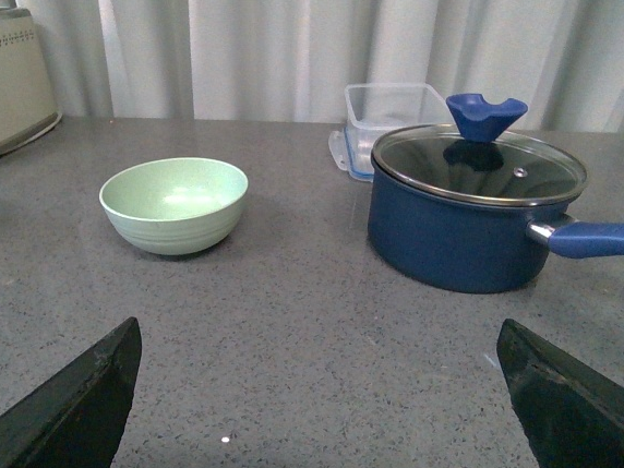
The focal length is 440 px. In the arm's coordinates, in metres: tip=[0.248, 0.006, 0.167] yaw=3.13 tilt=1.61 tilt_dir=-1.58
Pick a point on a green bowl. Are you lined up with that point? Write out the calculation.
Green bowl: pixel (174, 205)
Spot straight below the gripper: below the picture
Gap right in the picture ≈ -0.121 m
Gap up in the picture ≈ 0.339 m
Picture right, in the arm's axes = (cos(yaw), sin(yaw)) = (cos(3.13), sin(3.13)) = (-1.000, 0.012)
Picture up, in the arm's axes = (-sin(yaw), cos(yaw)) = (-0.012, -1.000)
Move = gap right × picture right + gap up × picture up = -0.121 × (-1.000, 0.012) + 0.339 × (-0.012, -1.000) = (0.117, -0.340) m
New position = tip + move = (0.248, 0.006) + (0.117, -0.340) = (0.365, -0.334) m
Distance to move = √(0.117² + (-0.340)²) = 0.360 m
Lined up (within 0.02 m)? 0.360 ≥ 0.02, so no
